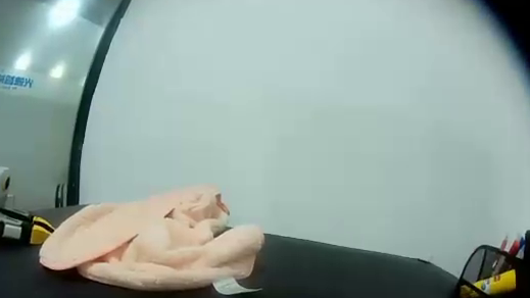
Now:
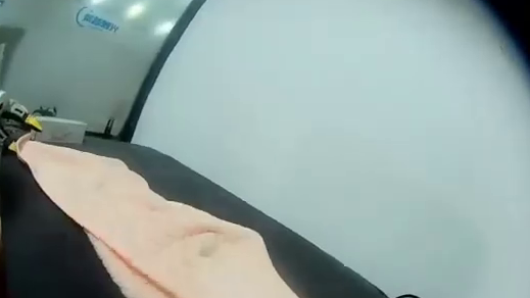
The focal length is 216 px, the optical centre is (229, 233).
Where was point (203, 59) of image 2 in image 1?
[128, 86]
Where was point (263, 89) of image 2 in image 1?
[203, 89]
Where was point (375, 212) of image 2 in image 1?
[384, 176]
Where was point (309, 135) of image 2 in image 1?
[275, 117]
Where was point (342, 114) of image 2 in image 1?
[302, 82]
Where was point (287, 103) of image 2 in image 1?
[235, 93]
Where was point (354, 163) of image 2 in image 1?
[339, 130]
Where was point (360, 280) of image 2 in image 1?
[400, 258]
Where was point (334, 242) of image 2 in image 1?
[353, 229]
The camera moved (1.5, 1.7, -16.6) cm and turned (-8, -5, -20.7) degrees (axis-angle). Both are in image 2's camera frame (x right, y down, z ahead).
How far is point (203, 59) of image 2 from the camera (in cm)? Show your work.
Same point in image 1: (128, 86)
Lens distortion: too large to triangulate
Depth ≈ 74.1 cm
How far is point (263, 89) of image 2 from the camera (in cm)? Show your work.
Same point in image 1: (203, 89)
Lens distortion: too large to triangulate
Depth ≈ 65.0 cm
